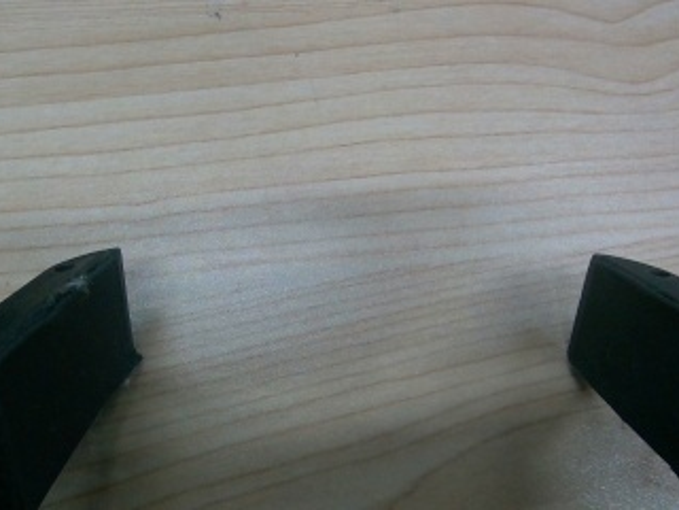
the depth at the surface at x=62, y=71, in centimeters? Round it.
13 cm
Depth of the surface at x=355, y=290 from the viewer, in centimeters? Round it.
11 cm
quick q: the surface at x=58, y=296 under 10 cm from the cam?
yes
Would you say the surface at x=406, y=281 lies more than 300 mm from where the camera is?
no
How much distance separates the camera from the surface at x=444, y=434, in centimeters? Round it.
10 cm
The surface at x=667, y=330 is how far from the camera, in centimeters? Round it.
7 cm
